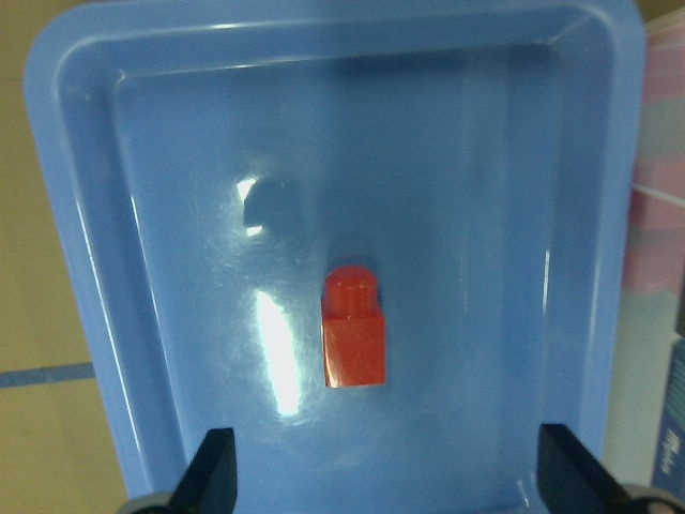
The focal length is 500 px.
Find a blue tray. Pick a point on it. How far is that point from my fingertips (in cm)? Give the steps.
Where the fingertips would meet: at (383, 437), depth ≈ 16.0 cm
Blue tray: at (162, 214), depth ≈ 24.5 cm
Forward = object depth - fingertip depth = 24.5 - 16.0 = 8.5 cm
Right of the fingertips ≈ -10.3 cm
Down from the fingertips ≈ -7.9 cm
Total distance = √(forward² + right² + down²) = √(8.5² + (-10.3)² + (-7.9)²) = 15.5 cm
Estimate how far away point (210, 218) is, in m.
0.248
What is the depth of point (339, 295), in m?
0.240
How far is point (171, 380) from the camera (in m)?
0.272
